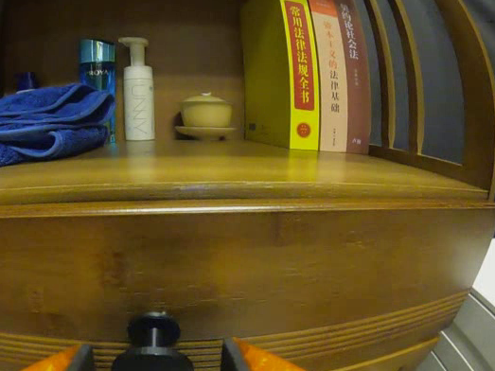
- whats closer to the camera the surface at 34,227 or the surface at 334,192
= surface at 34,227
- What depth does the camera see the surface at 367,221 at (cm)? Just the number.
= 16.1
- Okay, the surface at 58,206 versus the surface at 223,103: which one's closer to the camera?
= surface at 58,206
